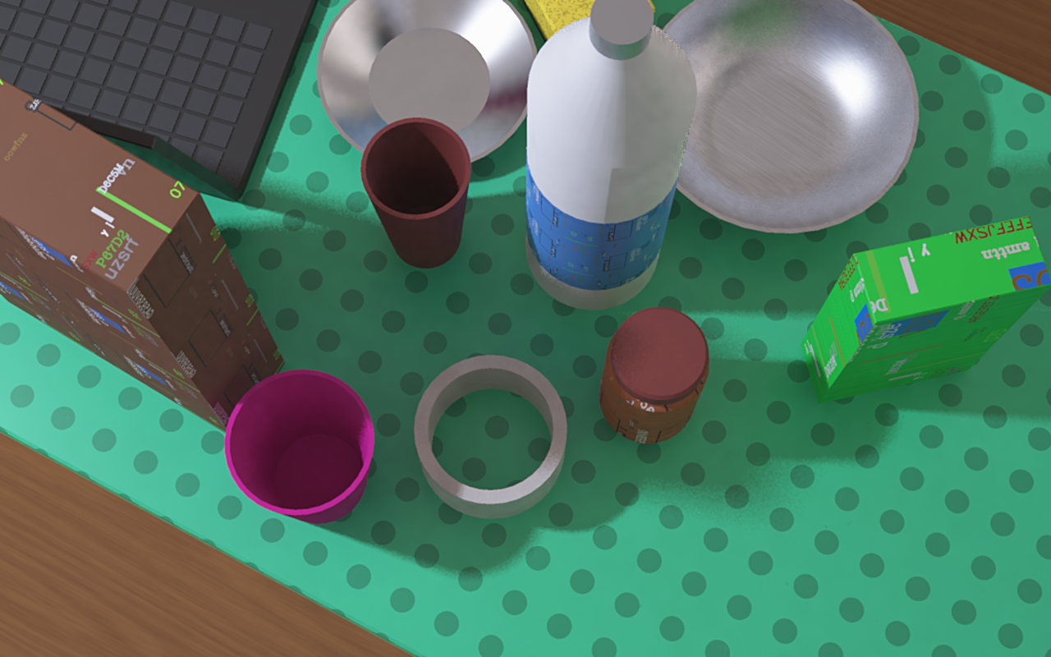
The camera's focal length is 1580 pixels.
Prompt: The bowl at (793, 111) and the cup at (419, 185): distance?
Response: About 0.260 m

Prompt: The jar at (654, 374) and the bowl at (793, 111): which is further from the camera?
Response: The bowl

Prompt: Which is closer to the camera if you compare the cup at (419, 185) and the point at (869, 5)?
Response: The cup at (419, 185)

Prompt: Say how far the jar at (654, 374) is from the point at (869, 5).
Response: About 1.367 m

Prompt: Which is the more distant of the point at (153, 346) and the point at (355, 148)?
Response: The point at (355, 148)

Prompt: How far away from the viewer does the point at (989, 299) sit?
Response: About 0.855 m

